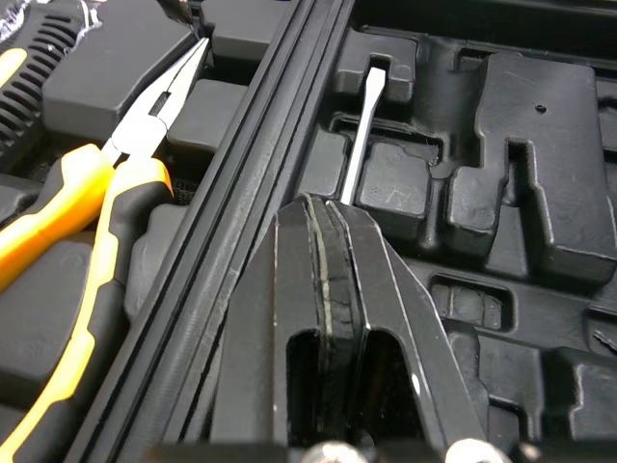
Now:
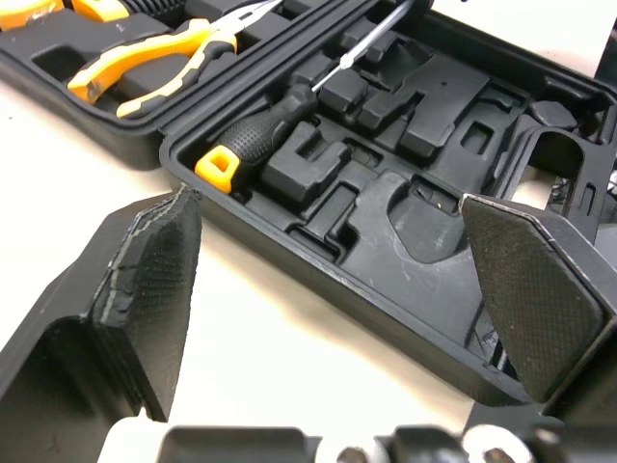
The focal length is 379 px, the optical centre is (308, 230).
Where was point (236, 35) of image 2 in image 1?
[161, 155]
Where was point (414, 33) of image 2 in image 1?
[426, 24]
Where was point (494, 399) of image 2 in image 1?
out of view
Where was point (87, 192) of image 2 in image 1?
out of view
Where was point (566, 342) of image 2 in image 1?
on the gripper
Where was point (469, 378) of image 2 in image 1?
out of view
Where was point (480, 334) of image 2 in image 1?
out of view
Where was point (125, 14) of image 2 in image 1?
out of view
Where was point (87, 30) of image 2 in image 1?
out of view
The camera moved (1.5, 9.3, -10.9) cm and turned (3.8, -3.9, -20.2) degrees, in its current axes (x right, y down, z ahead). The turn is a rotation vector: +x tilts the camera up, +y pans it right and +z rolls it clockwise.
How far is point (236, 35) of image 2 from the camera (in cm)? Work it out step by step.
Same point in image 1: (161, 155)
Lens distortion: small
Without the rotation = (161, 155) rotated by (-3.8, 3.9, 20.2) degrees = (220, 142)
Disparity in y = 142 - 35 = 107 px
Pixels from centre = 142 - 230 = -88 px
Depth = (focal length * move down - pixels from centre * move ahead) / disparity = (379 * 9.3 - (-88) * (-10.9)) / 107 = (3524.7 - 959.2) / 107 = 2565.5 / 107 = 24.0 cm
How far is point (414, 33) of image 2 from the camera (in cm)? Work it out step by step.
Same point in image 1: (426, 24)
Lens distortion: small
Without the rotation = (426, 24) rotated by (-3.8, 3.9, 20.2) degrees = (511, 107)
Disparity in x = 511 - 414 = 97 px
Pixels from centre = 511 - 308 = 203 px
Depth = (focal length * move right - pixels from centre * move ahead) / disparity = (379 * 1.5 - 203 * (-10.9)) / 97 = (568.5 - (-2212.7)) / 97 = 2781.2 / 97 = 28.7 cm
